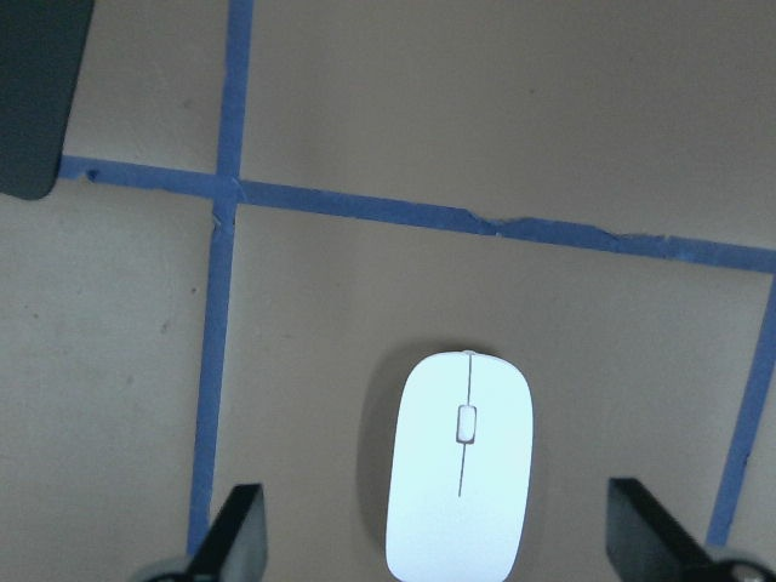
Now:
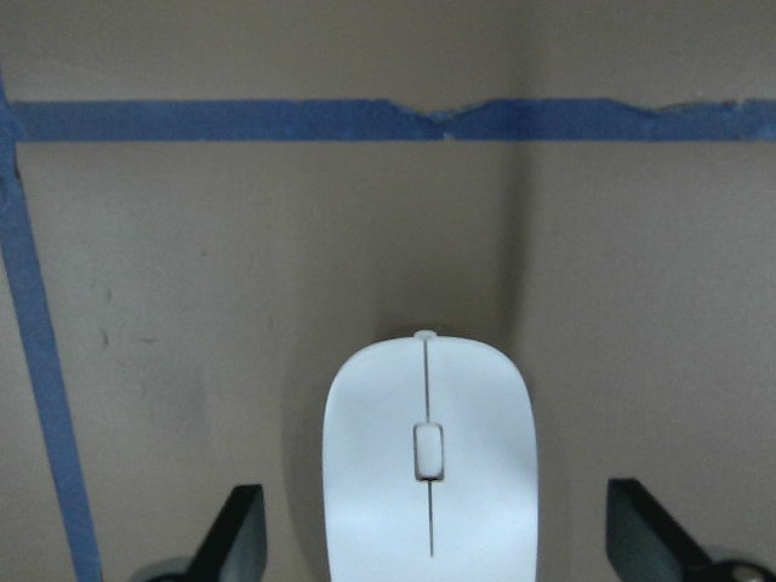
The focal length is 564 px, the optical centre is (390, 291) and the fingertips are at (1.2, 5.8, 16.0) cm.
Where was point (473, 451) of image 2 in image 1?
[494, 428]
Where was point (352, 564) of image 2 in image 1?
[406, 492]
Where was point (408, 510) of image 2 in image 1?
[448, 460]
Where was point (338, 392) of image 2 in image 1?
[413, 379]
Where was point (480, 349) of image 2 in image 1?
[505, 365]
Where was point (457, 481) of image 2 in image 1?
[482, 446]
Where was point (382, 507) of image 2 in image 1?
[432, 456]
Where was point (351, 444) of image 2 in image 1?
[417, 411]
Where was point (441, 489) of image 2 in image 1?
[471, 450]
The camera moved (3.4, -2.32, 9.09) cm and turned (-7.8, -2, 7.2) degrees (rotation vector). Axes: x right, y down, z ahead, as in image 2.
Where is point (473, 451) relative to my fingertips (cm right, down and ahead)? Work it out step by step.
Match in image 1: (494, 428)
Lens distortion: small
Without the rotation = (494, 428) rotated by (7.8, 2, -7.2) degrees = (523, 335)
Shift in y = 335 − 451 = -116 px
Pixels from centre = 335 − 291 = 44 px
Depth = (focal length × move down − pixels from centre × move ahead) ÷ shift = (564 × (-2.32) − 44 × 9.09) ÷ (-116) = (-1308.48 − 399.96) ÷ (-116) = -1708.44 ÷ (-116) = 14.7 cm
Right of the camera = (x − centre x) × depth ÷ focal length = (473 − 390) × 14.7 ÷ 564 = 2.2 cm
Down from the camera = (y − centre y) × depth ÷ focal length = (451 − 291) × 14.7 ÷ 564 = 4.2 cm
From the fingertips = (right, down, depth) − fingertips = (2.2, 4.2, 14.7) − (1.2, 5.8, 16.0) = (1.0, -1.6, -1.3) cm
Between the fingers? maybe
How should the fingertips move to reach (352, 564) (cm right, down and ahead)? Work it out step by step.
Match in image 1: (406, 492)
Lens distortion: small
Without the rotation = (406, 492) rotated by (7.8, 2, -7.2) degrees = (444, 405)
Shift in y = 405 − 564 = -159 px
Pixels from centre = 405 − 291 = 114 px
Depth = (focal length × move down − pixels from centre × move ahead) ÷ shift = (564 × (-2.32) − 114 × 9.09) ÷ (-159) = (-1308.48 − 1036.26) ÷ (-159) = -2344.74 ÷ (-159) = 14.7 cm
Right of the camera = (x − centre x) × depth ÷ focal length = (352 − 390) × 14.7 ÷ 564 = -1.0 cm
Down from the camera = (y − centre y) × depth ÷ focal length = (564 − 291) × 14.7 ÷ 564 = 7.1 cm
From the fingertips = (right, down, depth) − fingertips = (-1.0, 7.1, 14.7) − (1.2, 5.8, 16.0) = (-2.2, 1.3, -1.3) cm
Between the fingers? maybe
